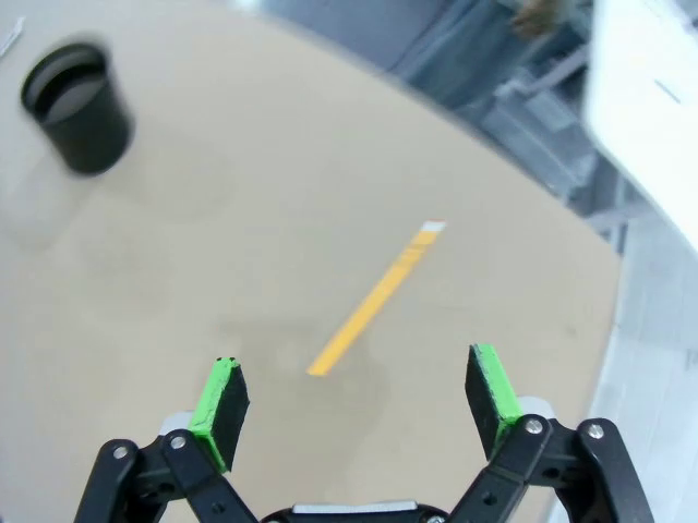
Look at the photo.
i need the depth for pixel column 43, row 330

Estimated at 10.6 in.

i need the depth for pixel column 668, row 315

Estimated at 46.6 in.

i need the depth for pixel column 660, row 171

Estimated at 21.5 in.

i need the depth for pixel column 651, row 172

Estimated at 21.0 in.

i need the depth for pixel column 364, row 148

Estimated at 15.0 in.

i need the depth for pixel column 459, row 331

Estimated at 14.7 in.

